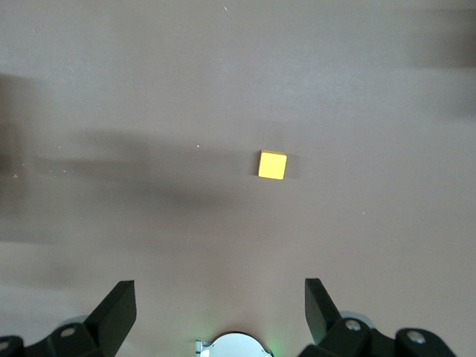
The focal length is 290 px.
In the gripper's own frame, what is the left/right and up/down move toward the yellow block? Answer in cm. No need to be exact.
Answer: 8 to the right, then 5 up
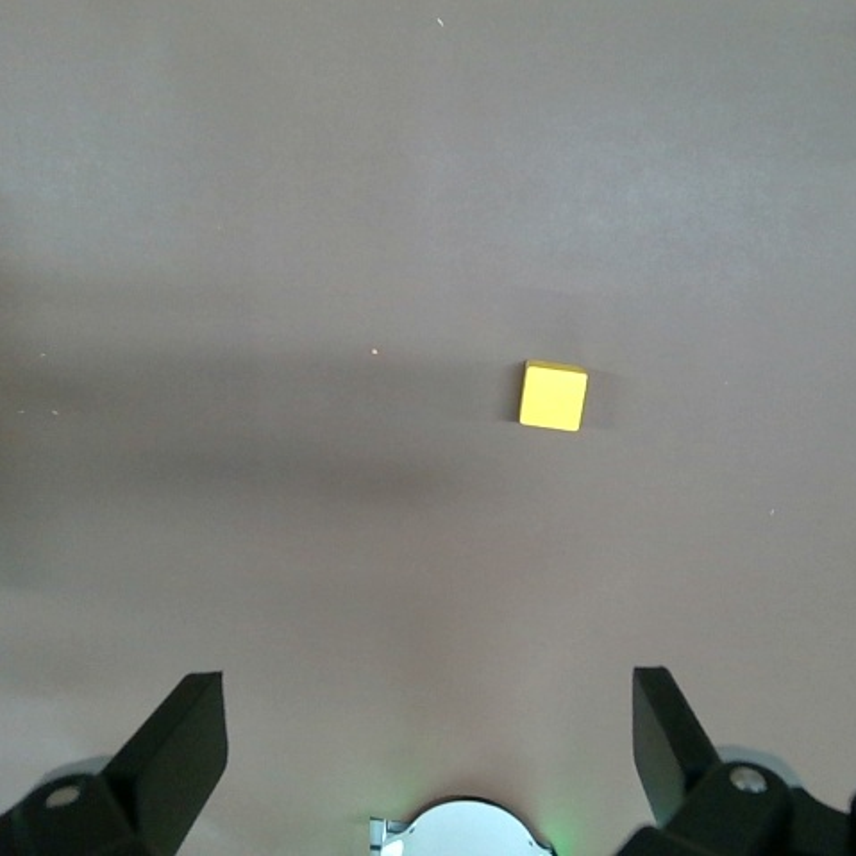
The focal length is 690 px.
In the gripper's own frame, what is the left/right and up/down move toward the yellow block? Answer in cm. No need to be exact.
Answer: 8 to the right, then 5 up
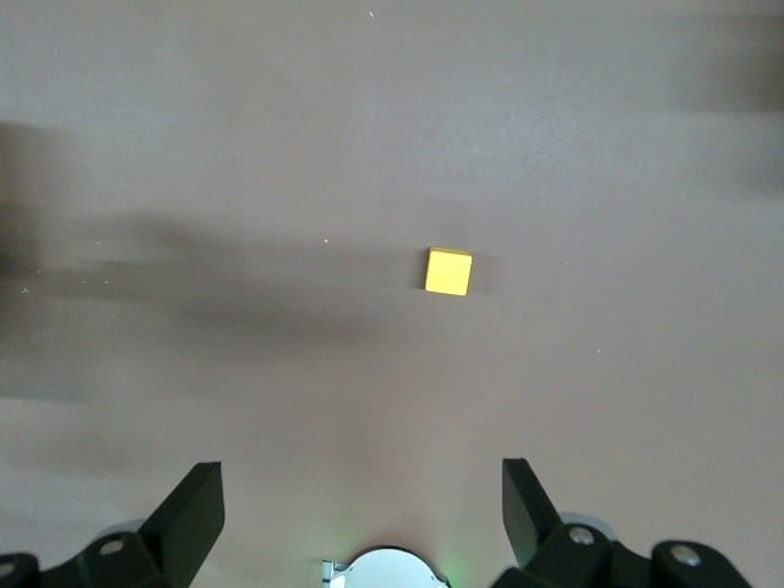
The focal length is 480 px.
In the gripper's own frame, what is the left/right and up/down move toward the yellow block? Answer in cm. No need to be exact.
Answer: 8 to the right, then 5 up
